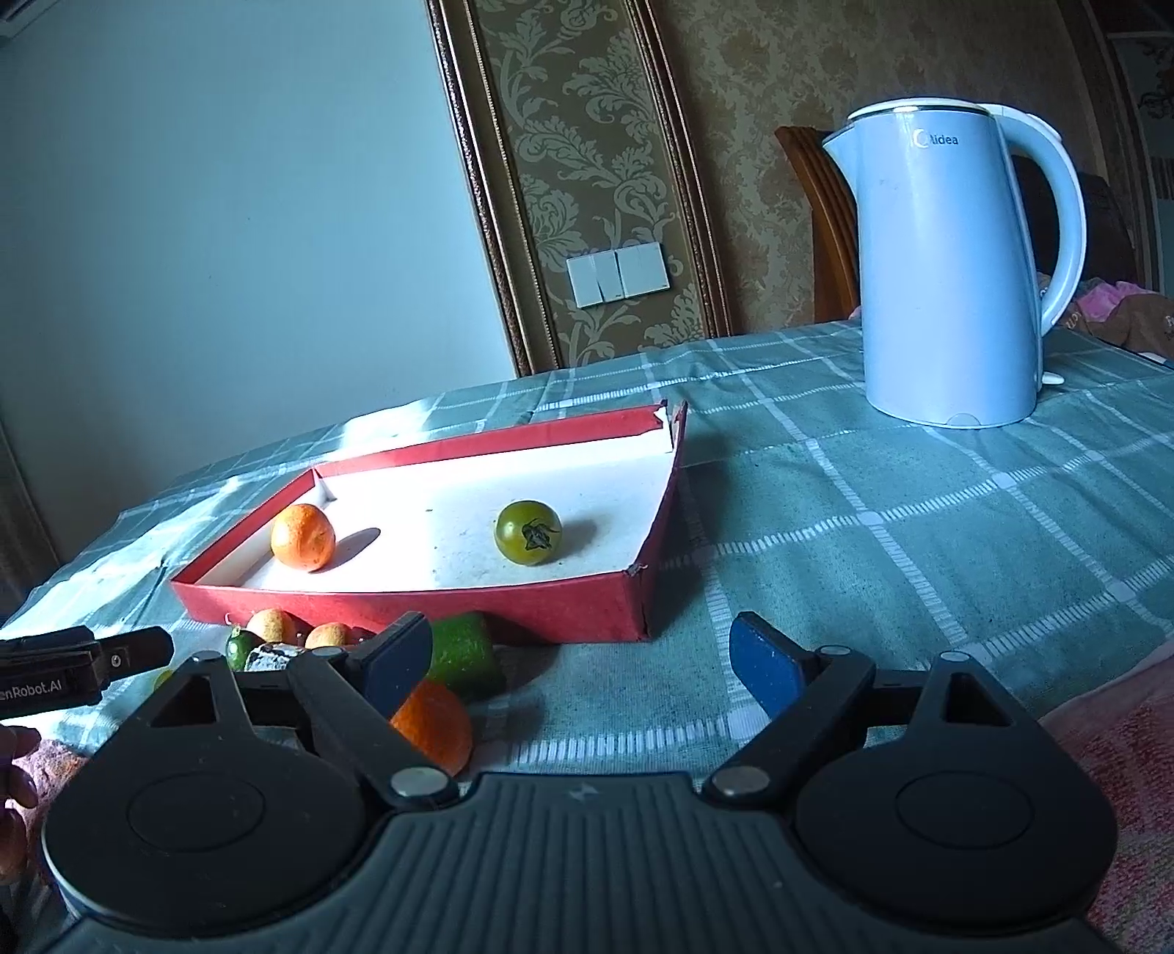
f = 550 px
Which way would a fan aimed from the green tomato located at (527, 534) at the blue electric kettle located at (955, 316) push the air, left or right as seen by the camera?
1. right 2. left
1.
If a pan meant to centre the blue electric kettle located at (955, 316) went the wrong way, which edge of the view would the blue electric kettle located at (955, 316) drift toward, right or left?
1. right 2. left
1.
